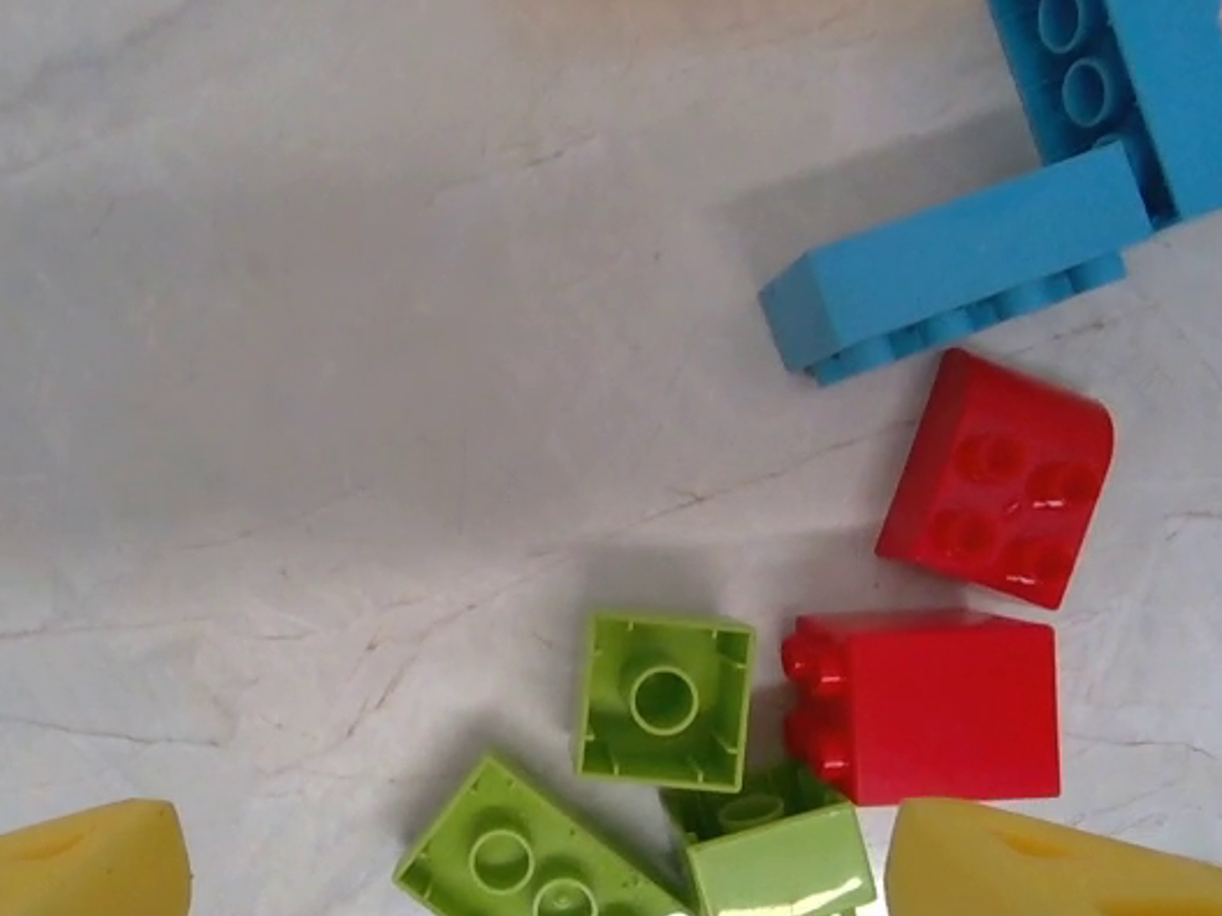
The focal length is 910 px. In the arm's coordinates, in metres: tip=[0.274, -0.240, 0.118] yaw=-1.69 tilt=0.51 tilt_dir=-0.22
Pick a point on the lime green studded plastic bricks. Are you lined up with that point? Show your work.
Lime green studded plastic bricks: pixel (555, 903)
Going straight down, the gripper lands at: (505, 695)
Error right in the image ~ 0.010 m
Error up in the image ~ -0.041 m
Image right, in the arm's axes = (cos(yaw), sin(yaw)) = (cos(-1.69), sin(-1.69)) = (-0.119, -0.993)
Image up, in the arm's axes = (-sin(yaw), cos(yaw)) = (0.993, -0.119)
Move = error right * image right + error up * image up = 0.010 * (-0.119, -0.993) + (-0.041) * (0.993, -0.119) = (-0.042, -0.005) m
Target = tip + move = (0.274, -0.240) + (-0.042, -0.005) = (0.232, -0.245) m
Distance to move = sqrt((-0.042)**2 + (-0.005)**2) = 0.042 m
Lined up (within 0.02 m)? 0.042 >= 0.02, so no
